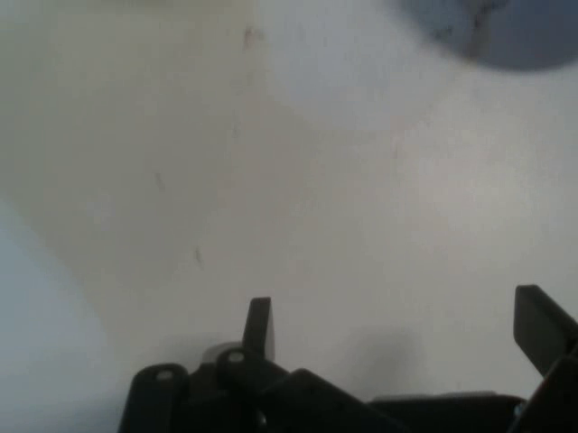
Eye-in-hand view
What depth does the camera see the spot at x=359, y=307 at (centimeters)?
Approximately 27.0 centimetres.
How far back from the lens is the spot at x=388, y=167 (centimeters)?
27.6 centimetres from the camera.
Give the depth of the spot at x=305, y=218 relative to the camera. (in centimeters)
The depth is 27.1 centimetres.
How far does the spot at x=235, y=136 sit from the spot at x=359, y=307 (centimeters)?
About 10.5 centimetres, straight-line.
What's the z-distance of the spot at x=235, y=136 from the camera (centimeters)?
Around 27.3 centimetres.
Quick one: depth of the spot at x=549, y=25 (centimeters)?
28.7 centimetres.
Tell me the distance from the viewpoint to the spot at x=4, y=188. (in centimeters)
Roughly 26.4 centimetres from the viewpoint.
